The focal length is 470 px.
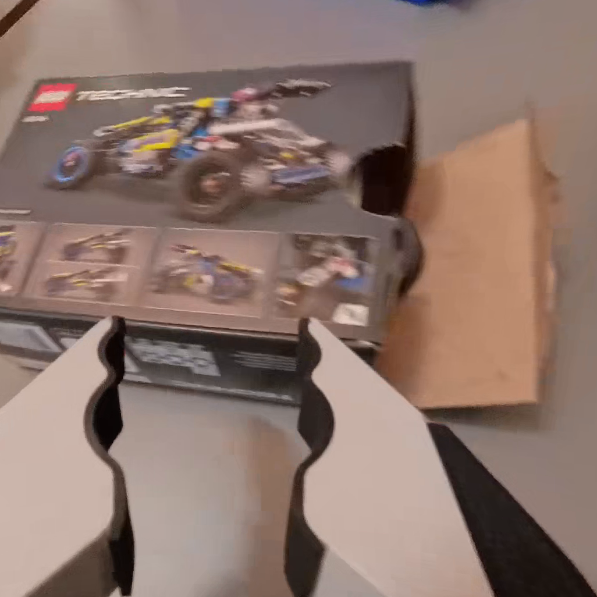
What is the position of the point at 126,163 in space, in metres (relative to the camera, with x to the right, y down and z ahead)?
(-0.079, -0.060, 0.212)

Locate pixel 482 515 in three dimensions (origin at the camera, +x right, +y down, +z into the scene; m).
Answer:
(0.029, 0.035, 0.077)

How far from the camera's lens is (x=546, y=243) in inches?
8.71

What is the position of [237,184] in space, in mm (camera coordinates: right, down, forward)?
(-27, -45, 201)

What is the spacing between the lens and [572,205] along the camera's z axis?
0.276 metres

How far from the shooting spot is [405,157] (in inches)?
8.44

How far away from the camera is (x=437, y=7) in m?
0.374

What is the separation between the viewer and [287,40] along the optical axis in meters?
0.372

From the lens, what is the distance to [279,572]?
18.2 centimetres

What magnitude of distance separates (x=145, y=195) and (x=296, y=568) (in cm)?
17.0

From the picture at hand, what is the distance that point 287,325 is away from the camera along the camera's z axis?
165 mm

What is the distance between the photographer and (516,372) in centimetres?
19.4

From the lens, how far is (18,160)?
0.719 feet
